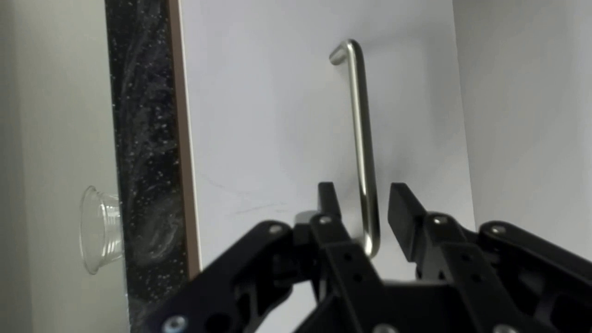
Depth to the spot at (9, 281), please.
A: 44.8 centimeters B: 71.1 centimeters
B
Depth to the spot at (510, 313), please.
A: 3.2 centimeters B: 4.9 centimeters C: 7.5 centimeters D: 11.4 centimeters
C
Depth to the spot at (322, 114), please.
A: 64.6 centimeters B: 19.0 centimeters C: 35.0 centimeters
B
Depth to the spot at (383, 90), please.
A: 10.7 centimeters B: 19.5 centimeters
B
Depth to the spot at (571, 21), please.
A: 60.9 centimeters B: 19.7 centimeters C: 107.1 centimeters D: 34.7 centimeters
D
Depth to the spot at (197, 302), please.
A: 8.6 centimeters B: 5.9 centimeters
A
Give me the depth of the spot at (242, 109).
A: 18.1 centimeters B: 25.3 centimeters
A
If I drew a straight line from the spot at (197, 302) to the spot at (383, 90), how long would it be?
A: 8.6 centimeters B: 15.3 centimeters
B
